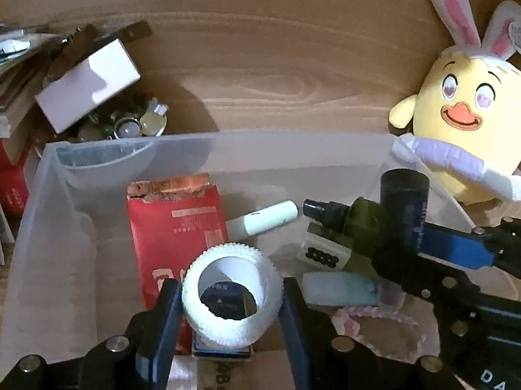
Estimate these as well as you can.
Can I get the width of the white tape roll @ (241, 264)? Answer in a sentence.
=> It's about 37 mm across.
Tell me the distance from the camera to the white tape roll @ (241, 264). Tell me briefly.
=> 118 mm or so.
